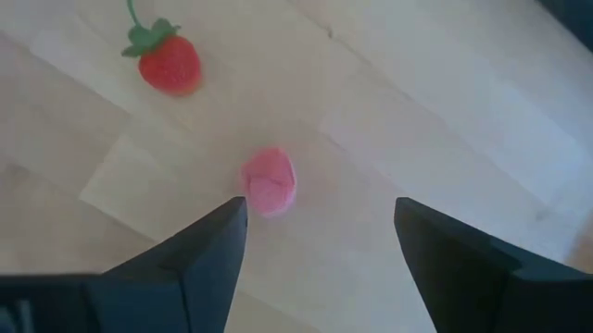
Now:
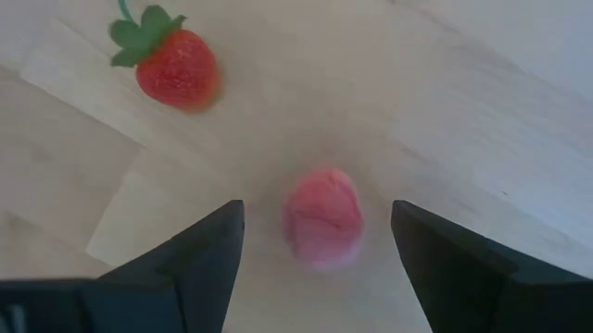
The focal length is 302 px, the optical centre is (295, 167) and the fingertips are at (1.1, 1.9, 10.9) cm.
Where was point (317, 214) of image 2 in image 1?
[265, 176]
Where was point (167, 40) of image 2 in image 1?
[166, 42]
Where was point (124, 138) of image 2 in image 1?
[119, 110]
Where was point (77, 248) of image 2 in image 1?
[72, 195]
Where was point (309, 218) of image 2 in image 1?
[259, 178]
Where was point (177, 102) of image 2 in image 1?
[167, 88]
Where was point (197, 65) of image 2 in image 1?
[187, 62]
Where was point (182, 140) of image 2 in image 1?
[166, 116]
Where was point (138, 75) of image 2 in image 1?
[140, 64]
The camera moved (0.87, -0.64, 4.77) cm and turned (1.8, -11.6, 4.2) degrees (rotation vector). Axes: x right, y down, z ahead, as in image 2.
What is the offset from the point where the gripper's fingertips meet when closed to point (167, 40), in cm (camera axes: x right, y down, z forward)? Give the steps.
In image 1: (166, 42)
Lens distortion: small
With the camera's turn undone = (166, 42) rotated by (-1.8, 11.6, -4.2) degrees = (227, 67)
Parallax in x = 227 - 167 = 60 px
Pixels from centre = 227 - 295 = -68 px
Depth = (focal length * move right - pixels from centre * move ahead) / parallax = (302 * 0.87 - (-68) * 4.77) / 60 = (262.74 - (-324.36)) / 60 = 587.1 / 60 = 9.8 cm
Right of the camera = (x - centre x) * depth / focal length = (167 - 295) * 9.8 / 302 = -4.2 cm
Down from the camera = (y - centre y) * depth / focal length = (40 - 167) * 9.8 / 302 = -4.1 cm
Offset = (right, down, depth) - fingertips = (-4.2, -4.1, 9.8) - (1.1, 1.9, 10.9) = (-5.3, -6.0, -1.1) cm
Between the fingers? no
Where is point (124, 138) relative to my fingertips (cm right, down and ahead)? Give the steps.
In image 1: (119, 110)
Lens distortion: small
With the camera's turn undone = (119, 110) rotated by (-1.8, 11.6, -4.2) degrees = (191, 134)
Parallax in x = 191 - 124 = 67 px
Pixels from centre = 191 - 295 = -104 px
Depth = (focal length * move right - pixels from centre * move ahead) / parallax = (302 * 0.87 - (-104) * 4.77) / 67 = (262.74 - (-496.08)) / 67 = 758.82 / 67 = 11.3 cm
Right of the camera = (x - centre x) * depth / focal length = (124 - 295) * 11.3 / 302 = -6.4 cm
Down from the camera = (y - centre y) * depth / focal length = (138 - 167) * 11.3 / 302 = -1.1 cm
Offset = (right, down, depth) - fingertips = (-6.4, -1.1, 11.3) - (1.1, 1.9, 10.9) = (-7.5, -3.0, 0.4) cm
Between the fingers? no
